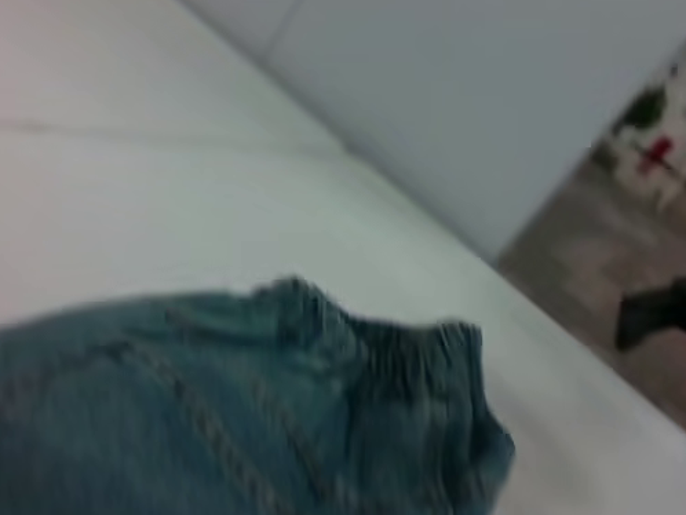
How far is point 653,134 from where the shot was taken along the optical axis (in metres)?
5.55

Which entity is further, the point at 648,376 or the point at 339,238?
the point at 648,376

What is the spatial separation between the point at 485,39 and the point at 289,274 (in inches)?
17.33

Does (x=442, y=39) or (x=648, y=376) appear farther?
(x=648, y=376)

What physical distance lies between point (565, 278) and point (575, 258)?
1.294ft

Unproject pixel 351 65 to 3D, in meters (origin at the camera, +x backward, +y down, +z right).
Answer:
(-0.977, -0.225, 0.010)

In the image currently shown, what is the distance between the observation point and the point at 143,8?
3.055 ft

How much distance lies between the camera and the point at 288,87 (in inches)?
40.20

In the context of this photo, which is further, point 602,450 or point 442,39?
point 442,39

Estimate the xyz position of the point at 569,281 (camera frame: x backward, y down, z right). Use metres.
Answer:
(-3.590, 0.101, 0.954)

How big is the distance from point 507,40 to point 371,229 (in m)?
0.28

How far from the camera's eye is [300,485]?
1.135 ft

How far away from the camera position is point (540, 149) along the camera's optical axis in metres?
0.89

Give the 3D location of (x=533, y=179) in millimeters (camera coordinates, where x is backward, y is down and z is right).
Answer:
(-893, -82, 201)

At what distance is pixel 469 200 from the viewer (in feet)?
3.04

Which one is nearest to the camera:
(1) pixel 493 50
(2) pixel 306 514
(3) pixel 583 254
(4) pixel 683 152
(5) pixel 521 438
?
(2) pixel 306 514

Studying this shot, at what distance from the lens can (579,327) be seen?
3.19 m

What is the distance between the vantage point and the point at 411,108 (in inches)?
37.24

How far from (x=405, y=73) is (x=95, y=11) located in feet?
1.11

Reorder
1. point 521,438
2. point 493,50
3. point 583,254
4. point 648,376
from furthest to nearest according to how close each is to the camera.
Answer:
point 583,254 > point 648,376 > point 493,50 > point 521,438

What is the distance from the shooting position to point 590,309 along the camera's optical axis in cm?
344.5

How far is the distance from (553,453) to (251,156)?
1.154ft

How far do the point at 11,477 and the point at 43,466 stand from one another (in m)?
0.01
